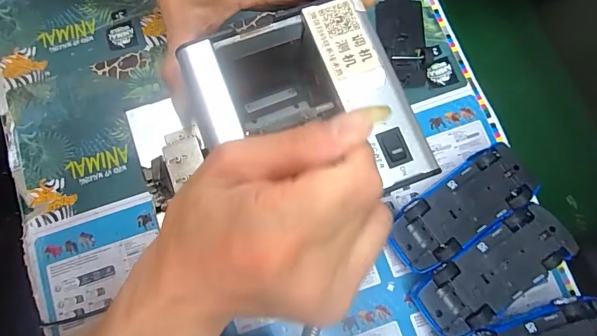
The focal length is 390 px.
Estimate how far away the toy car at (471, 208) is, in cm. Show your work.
Opposite edges: (397, 255), (520, 163)
Actual size ≈ 13.3 cm
Size in pixels = sqrt((520 - 397)^2 + (255 - 163)^2) = 154 px
Depth = focal length * actual size / size in pixels = 390 * 13.3 / 154 = 33.7 cm
